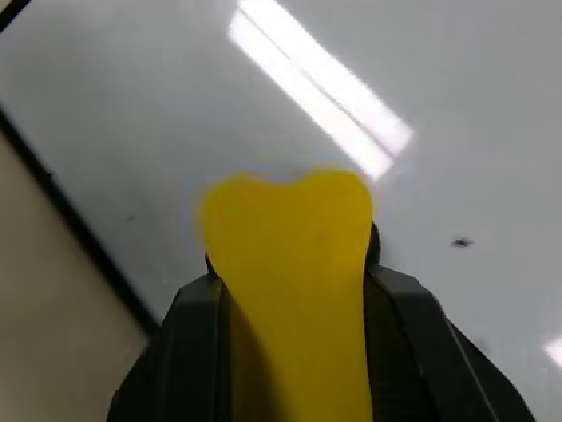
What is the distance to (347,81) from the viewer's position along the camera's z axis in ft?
0.389

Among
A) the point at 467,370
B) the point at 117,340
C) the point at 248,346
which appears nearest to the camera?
the point at 467,370

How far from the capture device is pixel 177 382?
0.064 m

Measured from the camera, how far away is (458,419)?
0.062 meters

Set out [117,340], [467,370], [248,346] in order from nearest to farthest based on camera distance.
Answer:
[467,370]
[248,346]
[117,340]

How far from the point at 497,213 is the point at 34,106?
113mm

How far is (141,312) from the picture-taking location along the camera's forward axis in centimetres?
11.7

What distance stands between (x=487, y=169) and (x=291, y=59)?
0.049 m

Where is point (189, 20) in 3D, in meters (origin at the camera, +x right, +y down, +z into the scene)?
(-0.022, -0.046, 0.128)

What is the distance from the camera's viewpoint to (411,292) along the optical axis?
3.21 inches

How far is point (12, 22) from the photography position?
139 mm

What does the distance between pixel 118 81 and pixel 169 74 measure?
0.014m

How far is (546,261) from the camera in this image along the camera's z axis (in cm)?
10.5

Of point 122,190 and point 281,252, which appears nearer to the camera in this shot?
point 281,252

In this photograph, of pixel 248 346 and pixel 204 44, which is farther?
pixel 204 44

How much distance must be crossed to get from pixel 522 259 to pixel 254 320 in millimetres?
55

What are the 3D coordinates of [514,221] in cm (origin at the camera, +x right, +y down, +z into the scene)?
(4.6, 0.2, 10.7)

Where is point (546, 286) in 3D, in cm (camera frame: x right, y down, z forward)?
(5.1, 1.5, 10.4)

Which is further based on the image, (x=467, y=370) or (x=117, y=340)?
(x=117, y=340)

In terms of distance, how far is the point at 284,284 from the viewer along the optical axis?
9.0 cm

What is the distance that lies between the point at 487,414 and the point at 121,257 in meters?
0.086

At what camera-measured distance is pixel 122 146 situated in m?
0.126
